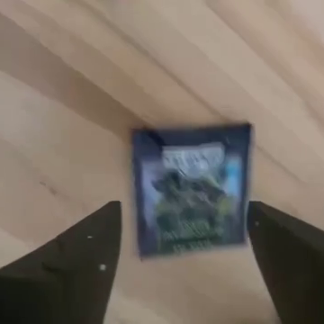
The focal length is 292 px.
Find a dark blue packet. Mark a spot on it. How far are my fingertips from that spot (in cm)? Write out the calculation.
Where the fingertips would meet: pixel (188, 213), depth ~ 10.9 cm
Dark blue packet: pixel (192, 191), depth ~ 15.9 cm
Ahead = object depth - fingertip depth = 15.9 - 10.9 = 5.0 cm
Right of the fingertips ~ 0.7 cm
Down from the fingertips ~ -0.4 cm
Distance = sqrt(ahead**2 + right**2 + down**2) = sqrt(5.0**2 + 0.7**2 + (-0.4)**2) = 5.1 cm
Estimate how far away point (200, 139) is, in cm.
15.3
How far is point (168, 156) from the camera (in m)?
0.152
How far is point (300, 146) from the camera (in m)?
0.167
